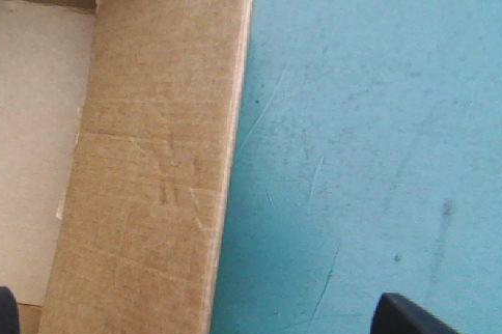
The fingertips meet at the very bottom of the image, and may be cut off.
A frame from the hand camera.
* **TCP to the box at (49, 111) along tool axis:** 19.6 centimetres
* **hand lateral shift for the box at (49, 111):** Left by 8.4 centimetres
